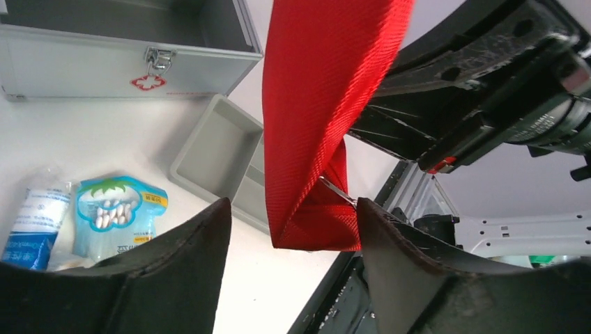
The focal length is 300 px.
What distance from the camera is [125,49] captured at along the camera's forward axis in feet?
0.930

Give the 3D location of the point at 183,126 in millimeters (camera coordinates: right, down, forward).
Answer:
(-158, -60, 414)

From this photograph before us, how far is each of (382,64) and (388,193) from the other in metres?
0.616

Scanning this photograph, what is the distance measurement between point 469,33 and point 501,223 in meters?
0.385

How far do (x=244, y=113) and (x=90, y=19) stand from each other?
0.224 meters

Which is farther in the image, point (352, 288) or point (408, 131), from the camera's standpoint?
point (352, 288)

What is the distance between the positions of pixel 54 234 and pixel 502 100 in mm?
368

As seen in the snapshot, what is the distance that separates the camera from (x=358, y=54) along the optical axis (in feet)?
0.249

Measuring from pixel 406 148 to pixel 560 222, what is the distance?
358 millimetres

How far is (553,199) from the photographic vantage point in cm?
66.8

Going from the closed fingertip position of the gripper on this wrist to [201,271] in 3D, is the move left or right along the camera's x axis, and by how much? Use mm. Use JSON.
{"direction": "left", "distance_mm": 30}

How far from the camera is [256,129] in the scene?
1.501 feet

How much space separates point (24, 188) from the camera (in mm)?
292

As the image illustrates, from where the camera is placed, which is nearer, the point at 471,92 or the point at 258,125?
the point at 471,92

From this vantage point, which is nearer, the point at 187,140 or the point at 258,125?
the point at 187,140

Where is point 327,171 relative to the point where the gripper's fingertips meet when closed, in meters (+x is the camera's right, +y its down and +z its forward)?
(0.019, -0.016, 0.026)

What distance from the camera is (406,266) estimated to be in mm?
82

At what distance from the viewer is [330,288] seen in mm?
492

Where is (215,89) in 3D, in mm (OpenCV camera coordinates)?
(-118, -114, 426)

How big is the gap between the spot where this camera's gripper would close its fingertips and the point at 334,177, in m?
0.038

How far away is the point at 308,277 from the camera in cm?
46.5

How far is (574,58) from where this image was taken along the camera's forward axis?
129 millimetres

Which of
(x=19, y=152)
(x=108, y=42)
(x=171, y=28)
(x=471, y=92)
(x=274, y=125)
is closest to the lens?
(x=274, y=125)

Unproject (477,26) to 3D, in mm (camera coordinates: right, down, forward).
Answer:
(90, -72, 149)

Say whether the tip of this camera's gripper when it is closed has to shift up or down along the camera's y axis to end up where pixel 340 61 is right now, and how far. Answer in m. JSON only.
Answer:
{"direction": "up", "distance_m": 0.046}

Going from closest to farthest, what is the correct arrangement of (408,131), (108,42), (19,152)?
(408,131) < (108,42) < (19,152)

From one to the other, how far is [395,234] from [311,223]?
4.3 centimetres
